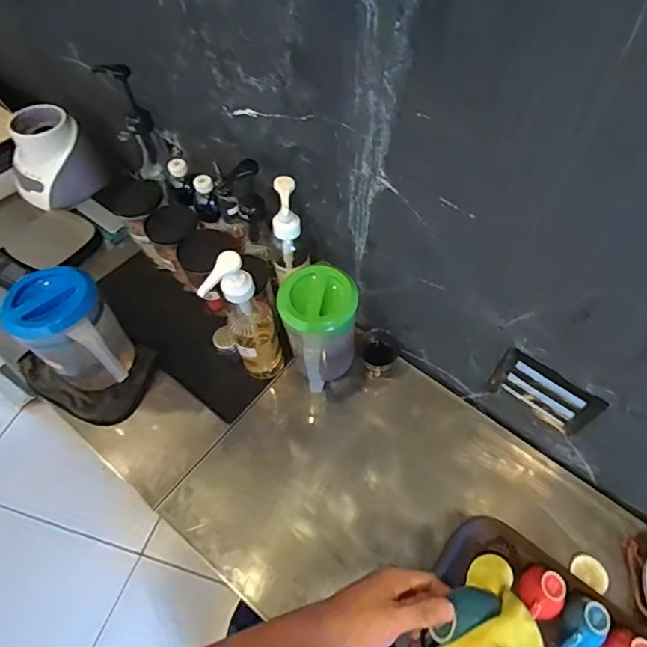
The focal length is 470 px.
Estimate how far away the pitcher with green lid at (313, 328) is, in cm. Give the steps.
Edge pixels: (318, 263), (318, 393)
Physical size ≈ 22.9 cm
Size in the image = 393 − 263 = 130 px
Distance = focal length × physical size / size in the image = 470 × 22.9 / 130 = 82.8 cm
